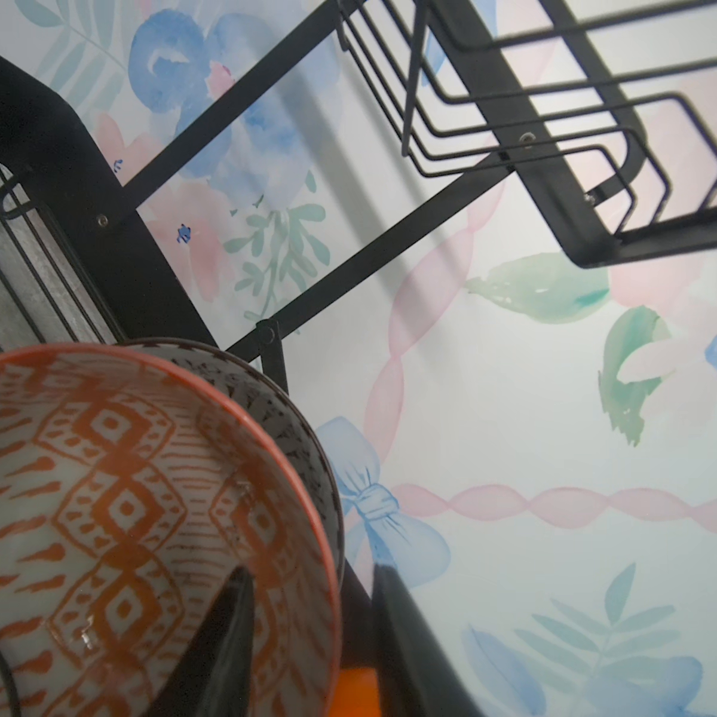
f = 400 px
[request] Am I to the right of the orange-and-white bowl at pixel <69, 527>, meaning I should slide left? Write 1 for yes and 0 for no.
[reply] 1
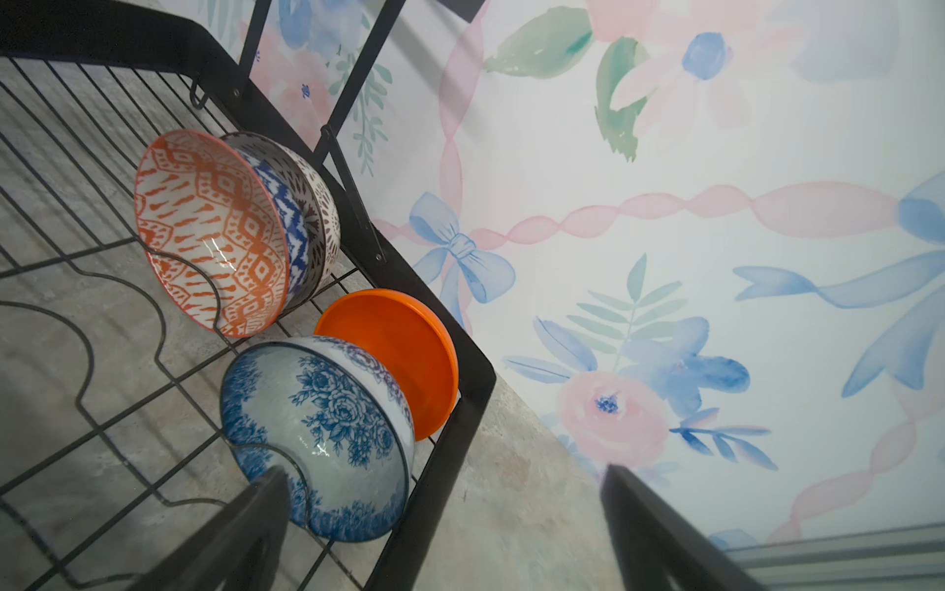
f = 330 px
[request] Am I to the right of the blue floral bowl at pixel <327, 424>, meaning I should slide left? Write 1 for yes and 0 for no.
[reply] 1
